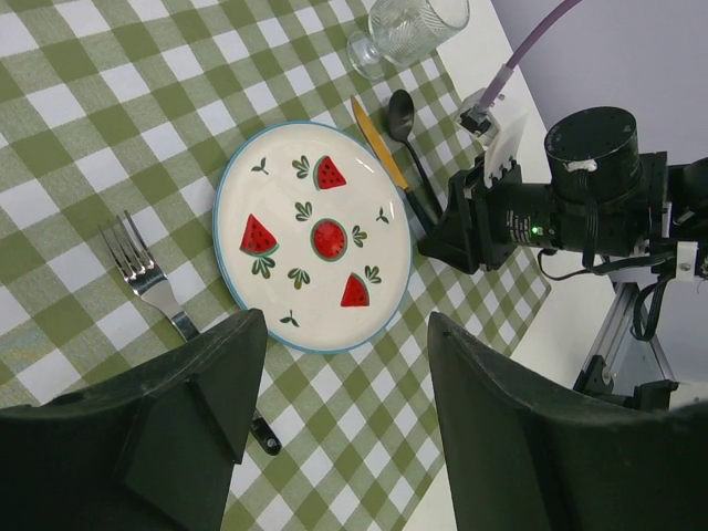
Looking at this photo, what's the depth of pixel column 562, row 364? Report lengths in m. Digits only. 0.643
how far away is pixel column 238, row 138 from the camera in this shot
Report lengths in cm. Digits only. 36.3
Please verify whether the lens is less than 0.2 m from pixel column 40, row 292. nope
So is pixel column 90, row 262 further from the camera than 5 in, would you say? yep
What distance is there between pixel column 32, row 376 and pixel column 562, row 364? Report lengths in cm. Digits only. 63.6
